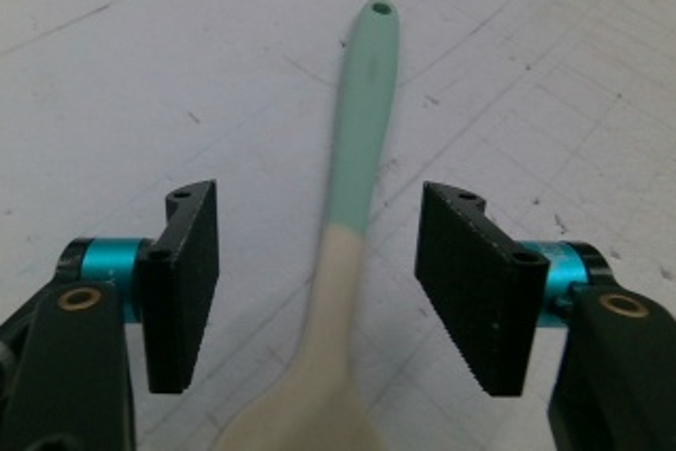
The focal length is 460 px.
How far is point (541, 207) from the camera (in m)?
0.140
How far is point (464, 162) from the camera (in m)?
0.147
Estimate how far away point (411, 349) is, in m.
0.114
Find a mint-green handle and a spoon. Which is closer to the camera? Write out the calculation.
Mint-green handle: pixel (373, 47), depth ≈ 17.0 cm
Spoon: pixel (307, 413), depth ≈ 10.4 cm
Depths: 10.4 < 17.0
Closer: spoon
